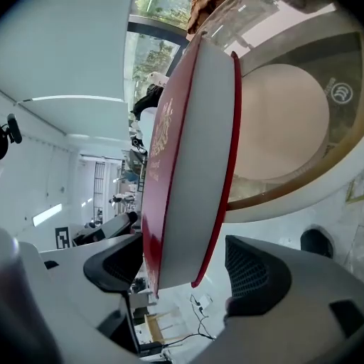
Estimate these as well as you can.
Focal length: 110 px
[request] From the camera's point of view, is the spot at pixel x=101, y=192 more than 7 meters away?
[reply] Nope
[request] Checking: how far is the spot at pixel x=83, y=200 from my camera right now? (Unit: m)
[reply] The estimated depth of the spot at pixel x=83, y=200 from the camera is 4.05 meters.
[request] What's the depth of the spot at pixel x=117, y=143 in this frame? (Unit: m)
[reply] From the viewpoint of this photo, the spot at pixel x=117, y=143 is 2.50 meters away.
